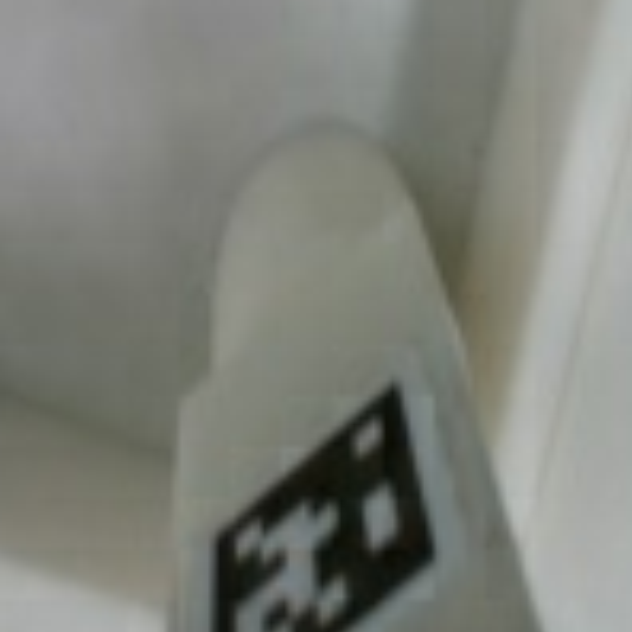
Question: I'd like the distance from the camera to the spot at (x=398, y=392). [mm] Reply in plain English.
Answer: Depth: 100 millimetres.

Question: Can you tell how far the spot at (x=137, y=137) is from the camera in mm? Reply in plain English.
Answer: Estimated at 143 millimetres.

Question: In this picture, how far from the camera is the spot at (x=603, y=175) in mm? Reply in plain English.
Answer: 125 millimetres from the camera.

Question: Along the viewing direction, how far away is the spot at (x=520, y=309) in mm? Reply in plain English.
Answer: Roughly 129 millimetres from the viewpoint.

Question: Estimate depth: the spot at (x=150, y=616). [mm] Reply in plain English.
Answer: Roughly 131 millimetres.

